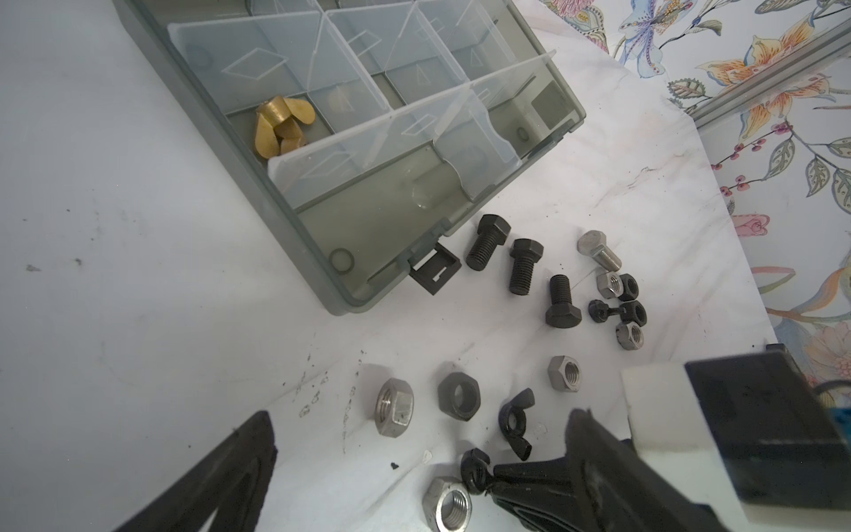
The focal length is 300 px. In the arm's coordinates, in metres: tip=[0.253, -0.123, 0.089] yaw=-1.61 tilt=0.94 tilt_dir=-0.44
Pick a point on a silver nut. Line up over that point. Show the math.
Silver nut: at (447, 505)
Where the gripper would land: (347, 411)
Offset right in the picture ≈ 0.057 m
Offset up in the picture ≈ -0.046 m
Picture right, in the arm's axes = (cos(yaw), sin(yaw)) = (cos(-1.61), sin(-1.61)) = (-0.039, -0.999)
Picture up, in the arm's axes = (-sin(yaw), cos(yaw)) = (0.999, -0.039)
Move = offset right · picture right + offset up · picture up = 0.057 · (-0.039, -0.999) + (-0.046) · (0.999, -0.039) = (-0.048, -0.055) m
Goal = tip + move = (0.253, -0.123) + (-0.048, -0.055) = (0.205, -0.178) m
Length of the move = √((-0.048)² + (-0.055)²) = 0.073 m
Lined up already (within 0.02 m)? 0.073 ≥ 0.02, so no
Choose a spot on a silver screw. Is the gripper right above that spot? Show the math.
Silver screw: at (592, 246)
Where the gripper would land: (347, 411)
Offset right in the picture ≈ 0.230 m
Offset up in the picture ≈ 0.130 m
Picture right, in the arm's axes = (cos(yaw), sin(yaw)) = (cos(-1.61), sin(-1.61)) = (-0.039, -0.999)
Picture up, in the arm's axes = (-sin(yaw), cos(yaw)) = (0.999, -0.039)
Move = offset right · picture right + offset up · picture up = 0.230 · (-0.039, -0.999) + 0.130 · (0.999, -0.039) = (0.121, -0.235) m
Goal = tip + move = (0.253, -0.123) + (0.121, -0.235) = (0.374, -0.358) m
Length of the move = √(0.121² + (-0.235)²) = 0.264 m
Lined up (within 0.02 m)? 0.264 ≥ 0.02, so no
